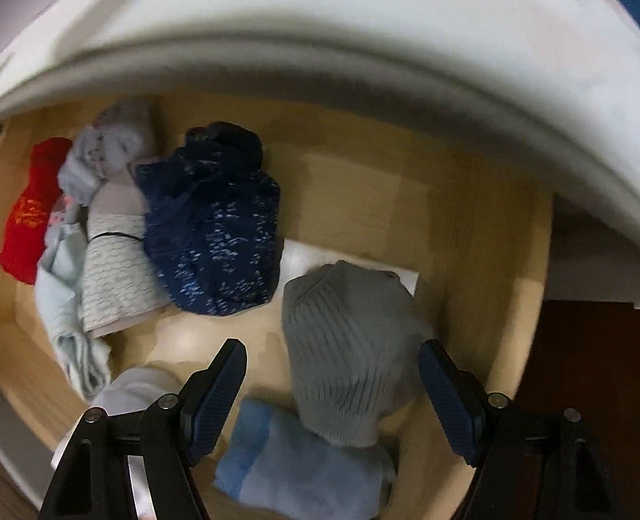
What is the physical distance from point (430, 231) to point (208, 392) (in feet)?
0.39

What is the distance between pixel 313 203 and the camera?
135 mm

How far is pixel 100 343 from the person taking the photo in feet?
0.38

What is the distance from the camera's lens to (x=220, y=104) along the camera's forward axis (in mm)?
137

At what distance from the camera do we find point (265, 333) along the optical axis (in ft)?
0.43

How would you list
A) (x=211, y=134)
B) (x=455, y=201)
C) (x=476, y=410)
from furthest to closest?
(x=455, y=201) > (x=211, y=134) > (x=476, y=410)

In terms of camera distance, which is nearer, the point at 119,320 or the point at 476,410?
the point at 476,410

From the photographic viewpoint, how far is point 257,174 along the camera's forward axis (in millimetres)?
107

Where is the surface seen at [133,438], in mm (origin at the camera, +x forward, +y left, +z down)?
(53, 51, 47)

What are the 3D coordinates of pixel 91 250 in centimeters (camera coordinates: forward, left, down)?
(9.5, 10.0, -0.5)

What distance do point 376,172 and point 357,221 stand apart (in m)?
0.03

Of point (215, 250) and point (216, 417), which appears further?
point (215, 250)

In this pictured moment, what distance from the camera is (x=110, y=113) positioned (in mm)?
112

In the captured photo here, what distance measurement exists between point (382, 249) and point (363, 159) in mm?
46

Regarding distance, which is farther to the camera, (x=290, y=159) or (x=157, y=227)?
(x=290, y=159)

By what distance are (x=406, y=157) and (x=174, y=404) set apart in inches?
5.62

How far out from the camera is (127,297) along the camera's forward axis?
0.10 meters

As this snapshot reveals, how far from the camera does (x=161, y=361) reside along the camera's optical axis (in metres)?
0.14

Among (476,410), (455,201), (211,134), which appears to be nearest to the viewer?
(476,410)

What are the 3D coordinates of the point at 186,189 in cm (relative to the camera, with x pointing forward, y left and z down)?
(9.3, 4.8, -2.6)

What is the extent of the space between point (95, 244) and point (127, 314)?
0.111ft

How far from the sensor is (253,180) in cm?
10.4

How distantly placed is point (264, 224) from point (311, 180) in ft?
0.13
